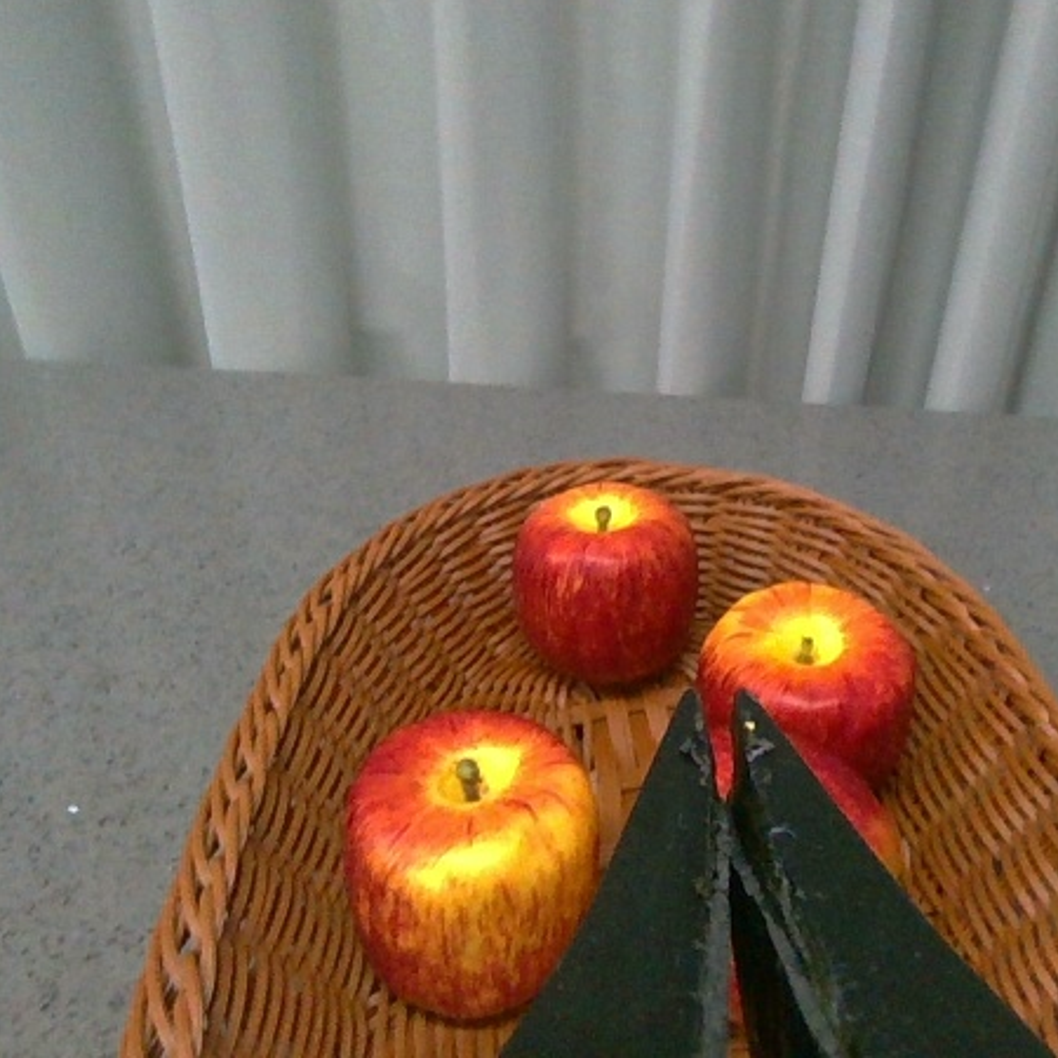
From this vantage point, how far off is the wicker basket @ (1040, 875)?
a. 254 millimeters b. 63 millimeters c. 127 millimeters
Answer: a
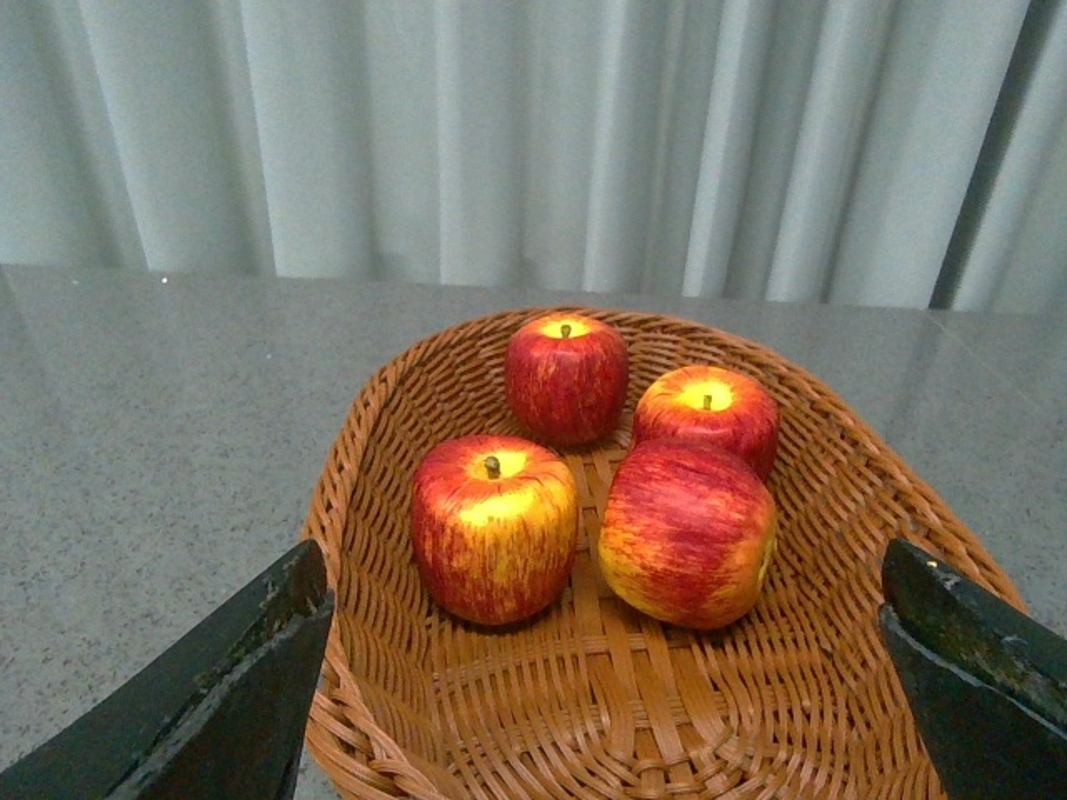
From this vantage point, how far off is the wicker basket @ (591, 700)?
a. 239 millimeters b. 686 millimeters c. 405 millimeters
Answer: a
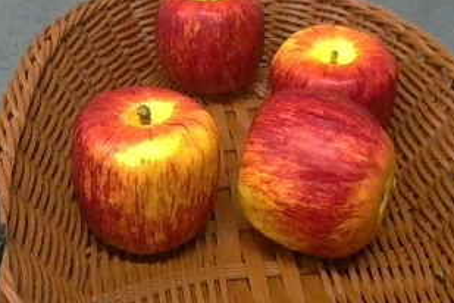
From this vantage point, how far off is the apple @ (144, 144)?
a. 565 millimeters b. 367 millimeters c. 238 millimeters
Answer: c
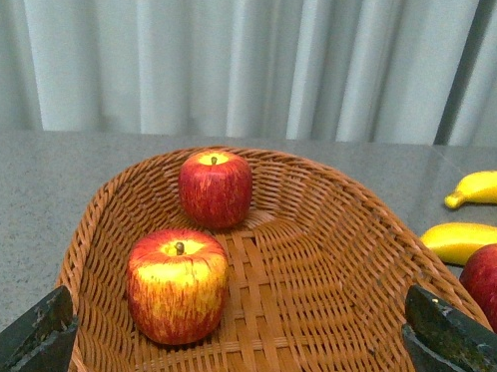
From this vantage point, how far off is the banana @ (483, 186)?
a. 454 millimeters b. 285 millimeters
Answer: a
